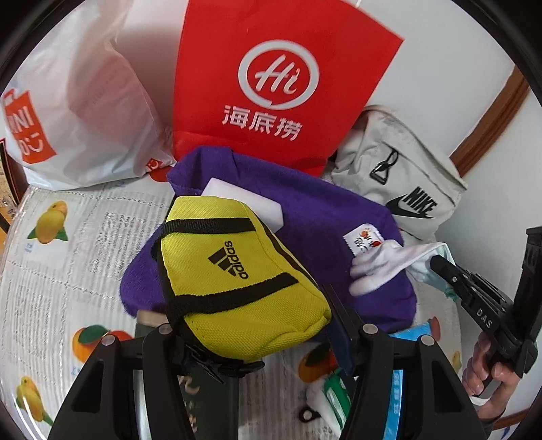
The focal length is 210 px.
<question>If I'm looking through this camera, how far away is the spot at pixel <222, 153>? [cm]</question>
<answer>25.0</answer>
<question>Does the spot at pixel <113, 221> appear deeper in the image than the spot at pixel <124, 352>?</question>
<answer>yes</answer>
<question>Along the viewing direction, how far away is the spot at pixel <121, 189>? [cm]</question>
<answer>22.1</answer>
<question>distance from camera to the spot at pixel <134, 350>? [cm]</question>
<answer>6.3</answer>
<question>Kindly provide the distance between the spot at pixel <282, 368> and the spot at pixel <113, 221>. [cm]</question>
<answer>25.2</answer>
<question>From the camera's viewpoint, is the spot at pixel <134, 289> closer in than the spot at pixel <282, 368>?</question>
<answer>yes</answer>
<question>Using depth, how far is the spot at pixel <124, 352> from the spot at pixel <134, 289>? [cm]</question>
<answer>9.8</answer>
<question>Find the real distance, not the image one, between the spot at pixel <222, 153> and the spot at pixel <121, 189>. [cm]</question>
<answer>14.5</answer>
